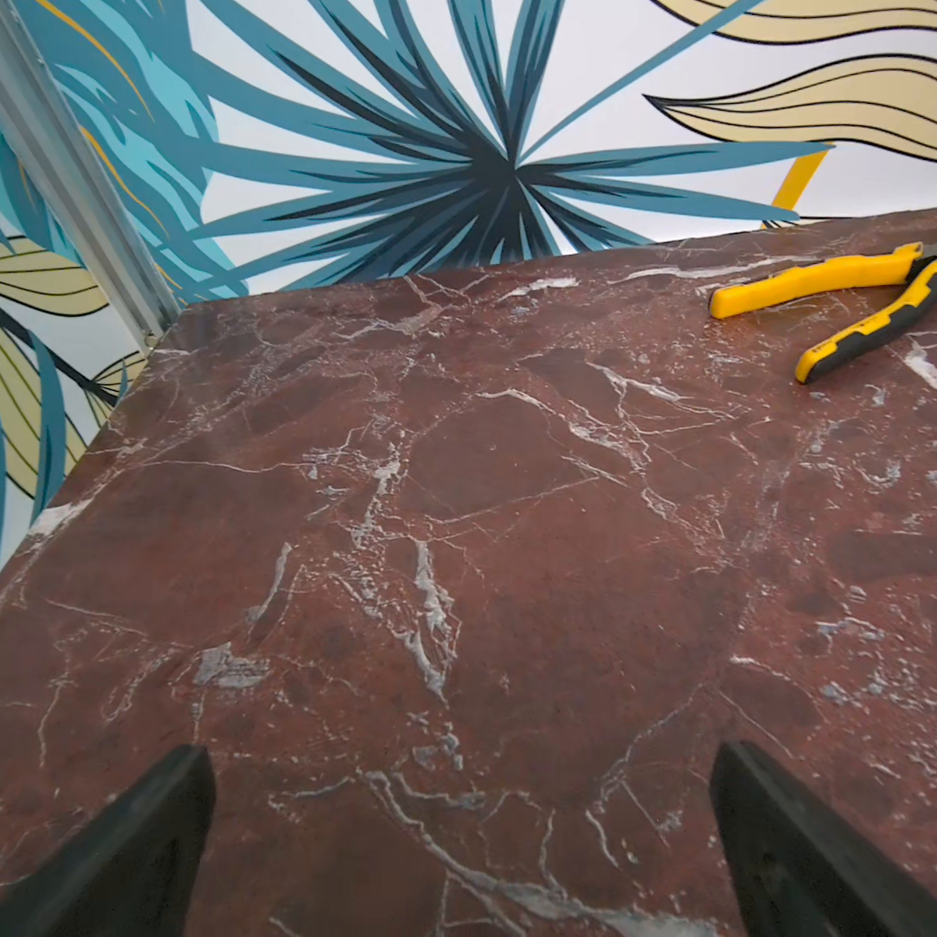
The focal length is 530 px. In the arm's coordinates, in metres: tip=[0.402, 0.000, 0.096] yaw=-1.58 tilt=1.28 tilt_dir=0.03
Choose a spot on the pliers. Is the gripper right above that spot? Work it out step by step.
Pliers: pixel (928, 268)
Spot straight below the gripper: (493, 873)
Gap right in the picture ≈ 0.251 m
Gap up in the picture ≈ 0.243 m
Picture right, in the arm's axes = (cos(yaw), sin(yaw)) = (cos(-1.58), sin(-1.58)) = (-0.009, -1.000)
Picture up, in the arm's axes = (-sin(yaw), cos(yaw)) = (1.000, -0.009)
Move = gap right × picture right + gap up × picture up = 0.251 × (-0.009, -1.000) + 0.243 × (1.000, -0.009) = (0.241, -0.253) m
New position = tip + move = (0.402, 0.000) + (0.241, -0.253) = (0.643, -0.253) m
Length of the move = √(0.241² + (-0.253)²) = 0.349 m
Lined up (within 0.02 m)? 0.349 ≥ 0.02, so no
